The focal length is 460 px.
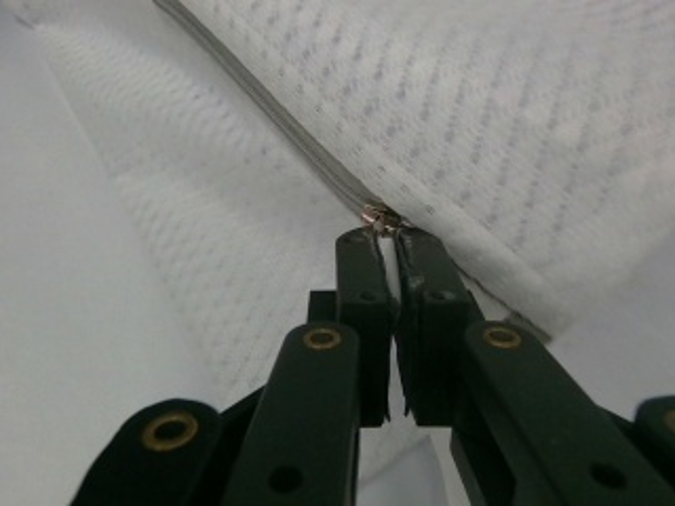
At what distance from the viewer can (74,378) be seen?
15.9cm

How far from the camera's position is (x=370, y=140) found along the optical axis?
0.12 m

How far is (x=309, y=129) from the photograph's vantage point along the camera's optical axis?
13.9 cm

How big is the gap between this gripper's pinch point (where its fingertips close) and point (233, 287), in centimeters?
5.4

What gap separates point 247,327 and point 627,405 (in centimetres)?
10.0

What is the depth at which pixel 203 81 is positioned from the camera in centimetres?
18.0

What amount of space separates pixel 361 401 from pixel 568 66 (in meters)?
0.11

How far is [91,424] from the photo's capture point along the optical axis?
0.15 meters

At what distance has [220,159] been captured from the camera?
0.539 feet

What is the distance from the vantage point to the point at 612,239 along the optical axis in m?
0.11

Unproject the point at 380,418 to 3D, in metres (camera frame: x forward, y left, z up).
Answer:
(0.079, -0.007, -0.028)

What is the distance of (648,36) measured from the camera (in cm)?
12.5

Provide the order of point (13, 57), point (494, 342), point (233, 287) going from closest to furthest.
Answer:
1. point (494, 342)
2. point (233, 287)
3. point (13, 57)

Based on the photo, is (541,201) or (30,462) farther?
(30,462)

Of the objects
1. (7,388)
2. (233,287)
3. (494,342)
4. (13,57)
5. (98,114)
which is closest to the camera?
(494,342)

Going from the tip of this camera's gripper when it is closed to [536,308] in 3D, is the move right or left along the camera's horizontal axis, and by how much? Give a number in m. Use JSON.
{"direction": "right", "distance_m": 0.029}

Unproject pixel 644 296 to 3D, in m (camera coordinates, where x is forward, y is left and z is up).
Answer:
(0.108, -0.075, -0.011)

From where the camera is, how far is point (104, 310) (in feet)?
0.54

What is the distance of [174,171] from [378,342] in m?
0.12

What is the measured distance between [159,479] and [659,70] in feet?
0.49

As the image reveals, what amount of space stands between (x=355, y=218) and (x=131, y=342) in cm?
8.8

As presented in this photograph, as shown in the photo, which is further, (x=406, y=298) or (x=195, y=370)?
(x=195, y=370)

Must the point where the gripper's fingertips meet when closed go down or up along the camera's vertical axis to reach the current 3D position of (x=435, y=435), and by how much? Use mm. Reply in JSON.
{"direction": "down", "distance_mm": 39}

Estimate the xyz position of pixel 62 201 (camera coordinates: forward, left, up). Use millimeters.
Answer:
(190, 111, 21)

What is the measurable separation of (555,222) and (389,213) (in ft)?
0.13

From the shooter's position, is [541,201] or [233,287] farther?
[233,287]

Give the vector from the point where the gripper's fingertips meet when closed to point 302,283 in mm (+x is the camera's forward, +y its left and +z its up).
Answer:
(17, 23, -2)
